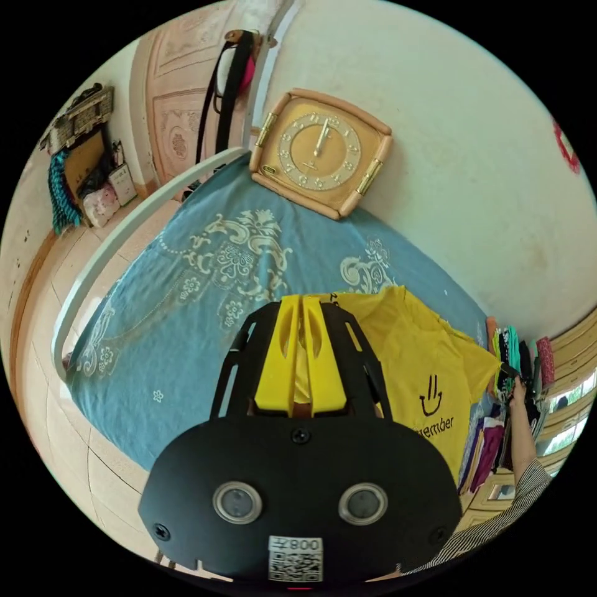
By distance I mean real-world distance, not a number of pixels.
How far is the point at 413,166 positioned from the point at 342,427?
939 millimetres

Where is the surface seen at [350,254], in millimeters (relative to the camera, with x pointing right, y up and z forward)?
(192, 192, 662)

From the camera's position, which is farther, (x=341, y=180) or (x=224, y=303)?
(x=341, y=180)

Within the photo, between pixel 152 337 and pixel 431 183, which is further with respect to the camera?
pixel 431 183

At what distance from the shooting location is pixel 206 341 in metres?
0.401

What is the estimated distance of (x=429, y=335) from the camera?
0.633 m

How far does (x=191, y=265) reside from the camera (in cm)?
45.3

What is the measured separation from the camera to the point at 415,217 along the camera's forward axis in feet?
2.434

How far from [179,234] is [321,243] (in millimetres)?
509

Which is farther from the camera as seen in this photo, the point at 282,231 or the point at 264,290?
the point at 282,231

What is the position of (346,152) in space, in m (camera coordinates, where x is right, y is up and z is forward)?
(0.182, 0.610, 0.539)

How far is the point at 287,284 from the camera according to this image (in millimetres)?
531

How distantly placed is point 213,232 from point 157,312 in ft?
1.016

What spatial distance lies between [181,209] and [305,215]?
0.483 metres

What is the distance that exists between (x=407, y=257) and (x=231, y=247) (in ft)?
2.649

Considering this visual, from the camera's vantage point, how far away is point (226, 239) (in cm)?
52.3

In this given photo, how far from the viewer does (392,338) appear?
563 millimetres

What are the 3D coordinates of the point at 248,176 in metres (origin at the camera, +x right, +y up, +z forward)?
(-0.240, 0.568, 0.642)

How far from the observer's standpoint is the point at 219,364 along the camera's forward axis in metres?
0.383

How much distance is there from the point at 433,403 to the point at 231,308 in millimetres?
840

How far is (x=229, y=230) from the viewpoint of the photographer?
538mm
